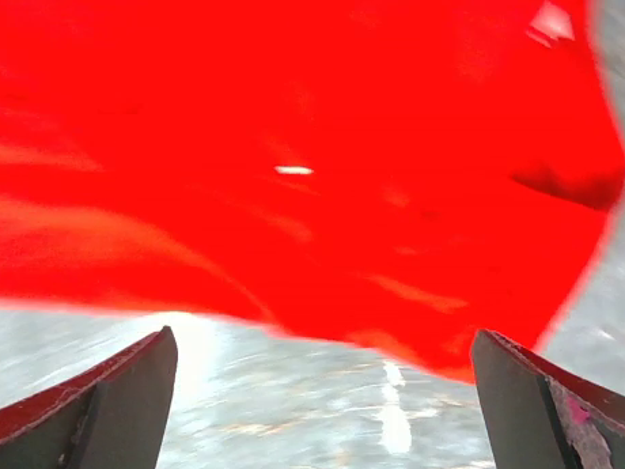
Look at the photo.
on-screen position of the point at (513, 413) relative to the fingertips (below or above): below
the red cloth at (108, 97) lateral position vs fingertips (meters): left 0.099
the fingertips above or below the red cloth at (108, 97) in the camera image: below
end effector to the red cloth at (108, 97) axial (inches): 5.4
